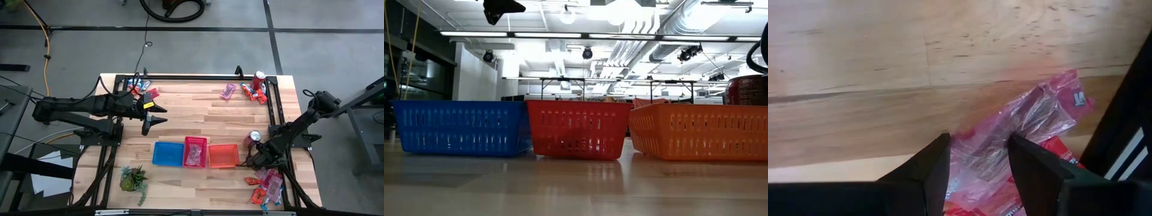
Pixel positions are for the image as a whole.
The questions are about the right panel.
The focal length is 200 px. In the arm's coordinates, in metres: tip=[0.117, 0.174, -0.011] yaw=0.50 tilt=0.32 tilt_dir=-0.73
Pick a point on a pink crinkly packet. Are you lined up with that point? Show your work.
Pink crinkly packet: pixel (1019, 129)
Spot straight below the gripper: (982, 141)
Gap right in the image ≈ 0.020 m
Gap up in the image ≈ 0.009 m
Image right, in the arm's axes = (cos(yaw), sin(yaw)) = (cos(0.50), sin(0.50)) = (0.878, 0.479)
Image up, in the arm's axes = (-sin(yaw), cos(yaw)) = (-0.479, 0.878)
Move = gap right * image right + gap up * image up = 0.020 * (0.878, 0.479) + 0.009 * (-0.479, 0.878) = (0.013, 0.017) m
Target = tip + move = (0.117, 0.174) + (0.013, 0.017) = (0.130, 0.191) m
Distance to move = sqrt(0.013^2 + 0.017^2) = 0.021 m
Lined up (within 0.02 m)? 0.021 >= 0.02, so no
